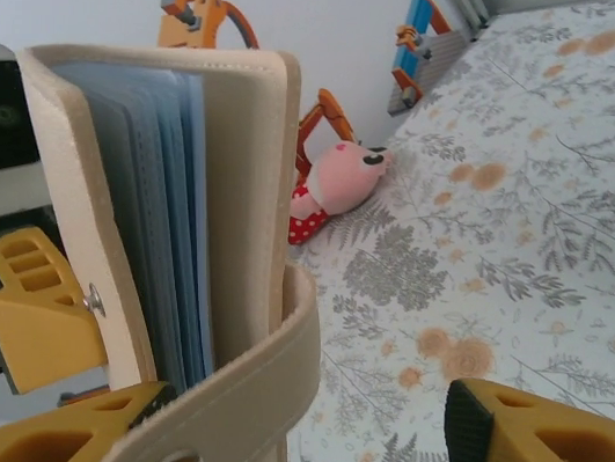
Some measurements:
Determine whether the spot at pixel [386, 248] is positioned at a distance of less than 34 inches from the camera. yes
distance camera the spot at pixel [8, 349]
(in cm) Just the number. 13.8
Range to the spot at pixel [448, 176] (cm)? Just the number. 55.5
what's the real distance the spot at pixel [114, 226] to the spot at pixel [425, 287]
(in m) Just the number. 0.428
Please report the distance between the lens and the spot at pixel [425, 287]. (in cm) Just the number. 47.1
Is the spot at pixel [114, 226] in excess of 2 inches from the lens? yes
